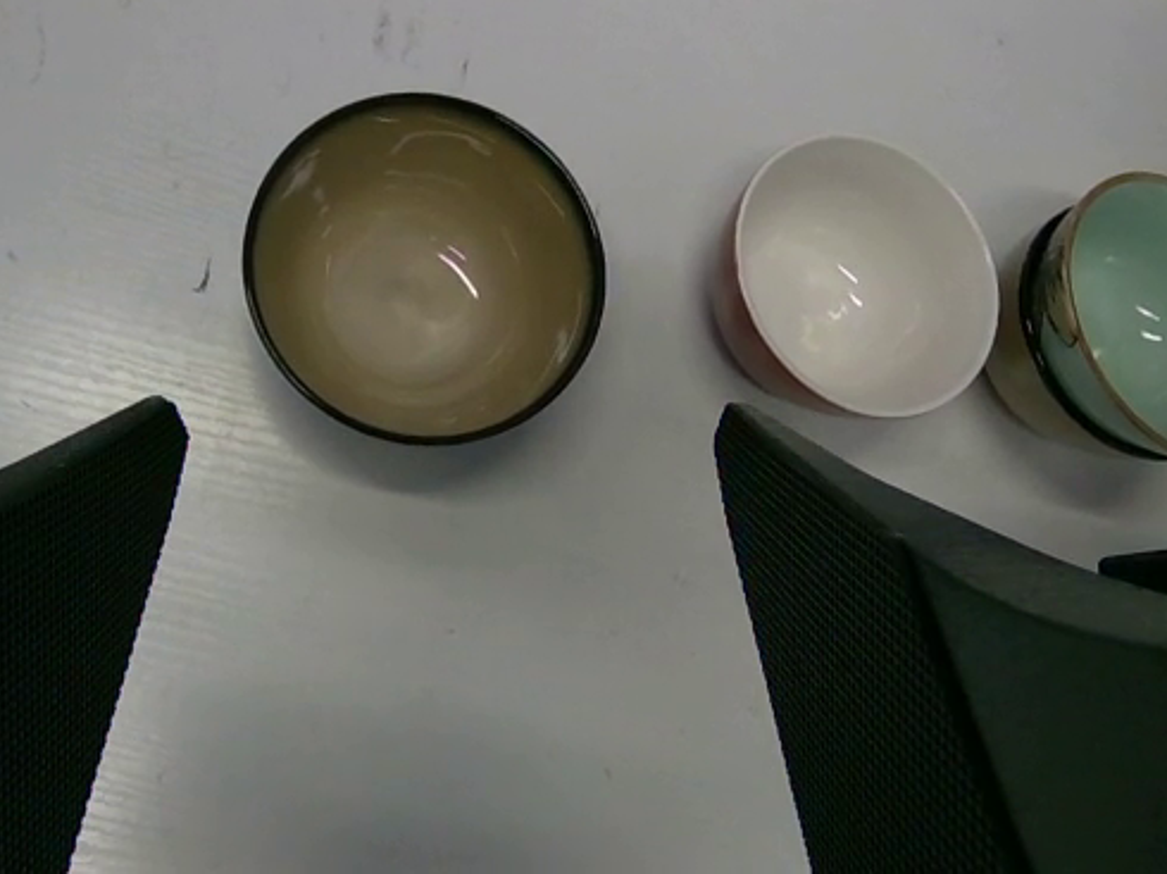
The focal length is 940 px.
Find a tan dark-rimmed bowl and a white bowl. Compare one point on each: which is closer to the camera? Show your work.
Tan dark-rimmed bowl: at (425, 265), depth ≈ 36.4 cm
White bowl: at (863, 267), depth ≈ 40.9 cm
Depths: 36.4 < 40.9
Answer: tan dark-rimmed bowl
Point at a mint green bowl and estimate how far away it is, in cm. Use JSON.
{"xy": [1144, 265], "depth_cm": 41.0}
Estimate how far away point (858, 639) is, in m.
0.09
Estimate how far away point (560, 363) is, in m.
0.32
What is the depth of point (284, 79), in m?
0.39
